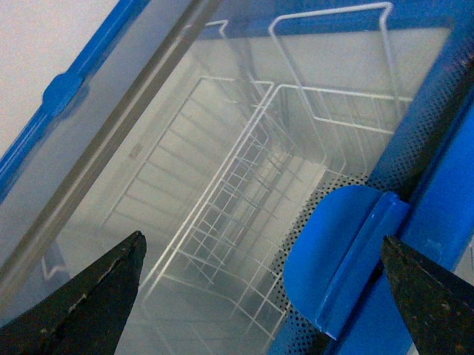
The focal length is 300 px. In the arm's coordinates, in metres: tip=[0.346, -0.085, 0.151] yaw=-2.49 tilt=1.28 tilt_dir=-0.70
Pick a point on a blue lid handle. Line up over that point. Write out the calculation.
Blue lid handle: pixel (348, 258)
Where the gripper would land: (325, 291)
Offset right in the picture ~ 0.014 m
Offset up in the picture ~ 0.013 m
Picture right, in the arm's axes = (cos(yaw), sin(yaw)) = (cos(-2.49), sin(-2.49)) = (-0.795, -0.606)
Picture up, in the arm's axes = (-sin(yaw), cos(yaw)) = (0.606, -0.795)
Move = offset right * picture right + offset up * picture up = 0.014 * (-0.795, -0.606) + 0.013 * (0.606, -0.795) = (-0.003, -0.019) m
Goal = tip + move = (0.346, -0.085) + (-0.003, -0.019) = (0.343, -0.104) m
Length of the move = sqrt((-0.003)**2 + (-0.019)**2) = 0.019 m
Lined up to begin with (within 0.02 m)? 0.019 < 0.02, so yes
